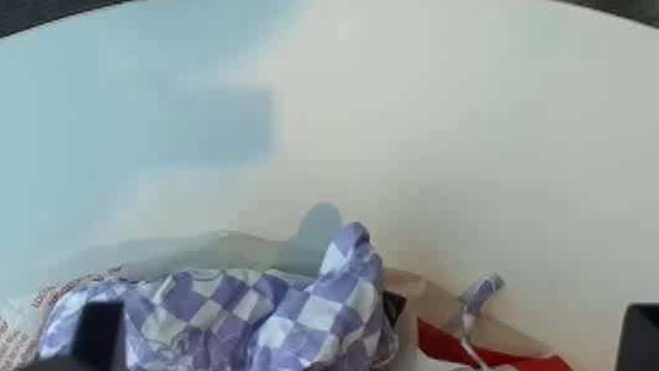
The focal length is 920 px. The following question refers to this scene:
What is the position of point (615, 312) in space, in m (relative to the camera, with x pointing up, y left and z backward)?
(-0.062, -0.136, -0.468)

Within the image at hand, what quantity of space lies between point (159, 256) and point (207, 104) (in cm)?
8.1

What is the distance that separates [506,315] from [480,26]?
0.465 feet

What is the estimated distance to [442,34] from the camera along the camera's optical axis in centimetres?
43.5

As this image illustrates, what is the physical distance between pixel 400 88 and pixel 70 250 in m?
0.182

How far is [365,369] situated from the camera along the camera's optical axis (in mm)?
407

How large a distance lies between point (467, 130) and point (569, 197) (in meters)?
0.058

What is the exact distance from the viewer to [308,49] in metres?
0.434

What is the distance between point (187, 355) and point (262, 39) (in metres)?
0.153

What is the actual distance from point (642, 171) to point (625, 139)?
17mm

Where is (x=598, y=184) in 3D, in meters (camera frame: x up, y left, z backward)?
(0.000, -0.124, -0.454)

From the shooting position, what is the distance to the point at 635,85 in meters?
0.444

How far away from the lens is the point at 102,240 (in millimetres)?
454

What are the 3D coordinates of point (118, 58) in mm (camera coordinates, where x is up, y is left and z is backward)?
(61, 101, -431)

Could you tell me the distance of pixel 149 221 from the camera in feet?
1.482

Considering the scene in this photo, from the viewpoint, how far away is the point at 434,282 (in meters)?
0.463

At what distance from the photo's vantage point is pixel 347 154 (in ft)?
1.464

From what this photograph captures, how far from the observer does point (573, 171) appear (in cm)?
45.2
